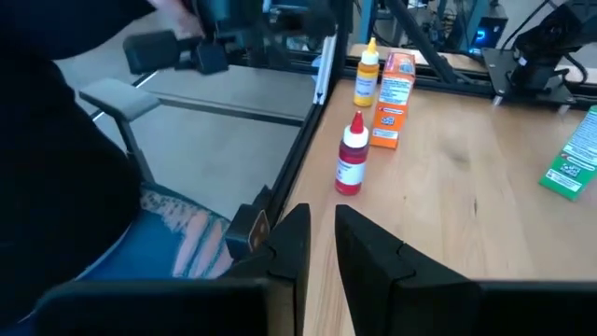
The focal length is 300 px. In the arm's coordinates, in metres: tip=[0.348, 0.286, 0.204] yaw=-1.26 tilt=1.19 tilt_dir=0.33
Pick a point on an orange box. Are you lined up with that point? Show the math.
Orange box: pixel (396, 86)
Where the gripper would land, going straight down: below the image
Offset right in the image ≈ 0.113 m
Offset up in the image ≈ 0.297 m
Image right, in the arm's axes = (cos(yaw), sin(yaw)) = (cos(-1.26), sin(-1.26)) = (0.306, -0.952)
Image up, in the arm's axes = (-sin(yaw), cos(yaw)) = (0.952, 0.306)
Move = offset right × image right + offset up × image up = 0.113 × (0.306, -0.952) + 0.297 × (0.952, 0.306) = (0.317, -0.017) m
Target = tip + move = (0.348, 0.286) + (0.317, -0.017) = (0.665, 0.269) m
Length of the move = √(0.317² + (-0.017)²) = 0.317 m
Lined up (within 0.02 m)? 0.317 ≥ 0.02, so no
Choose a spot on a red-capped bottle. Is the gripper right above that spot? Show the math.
Red-capped bottle: pixel (351, 160)
Where the gripper would land, going straight down: below the image
Offset right in the image ≈ 0.046 m
Offset up in the image ≈ 0.205 m
Image right, in the arm's axes = (cos(yaw), sin(yaw)) = (cos(-1.26), sin(-1.26)) = (0.306, -0.952)
Image up, in the arm's axes = (-sin(yaw), cos(yaw)) = (0.952, 0.306)
Move = offset right × image right + offset up × image up = 0.046 × (0.306, -0.952) + 0.205 × (0.952, 0.306) = (0.209, 0.019) m
Target = tip + move = (0.348, 0.286) + (0.209, 0.019) = (0.557, 0.305) m
Length of the move = √(0.209² + 0.019²) = 0.210 m
Lined up (within 0.02 m)? 0.210 ≥ 0.02, so no
